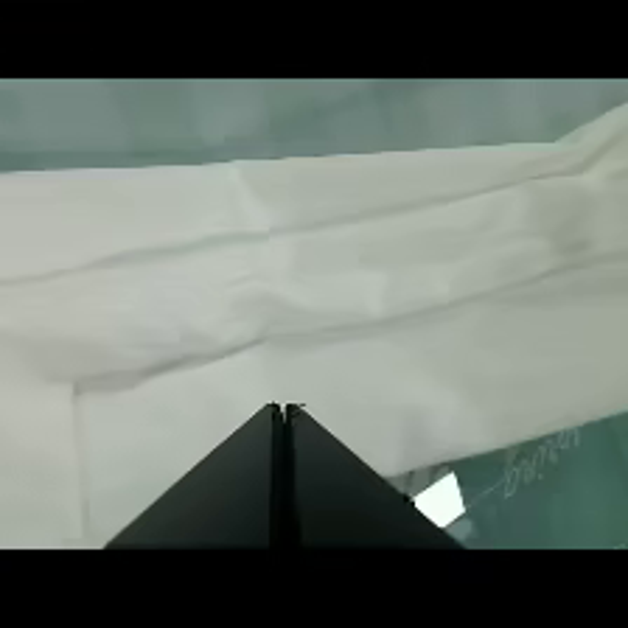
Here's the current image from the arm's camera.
Question: How far apart are the surface at column 107, row 329 and the surface at column 346, row 169 in real space, point to point? (Unit: millimeters)
Answer: Estimated: 161mm.

Question: What depth would a depth sensor at the camera report for the surface at column 248, row 259? (Unit: millimeters)
Answer: It's 332mm away.

Question: I'm trying to figure out how much farther back the surface at column 430, row 102 is than the surface at column 107, row 329. Any idea? (Unit: millimeters)
Answer: 122mm farther.

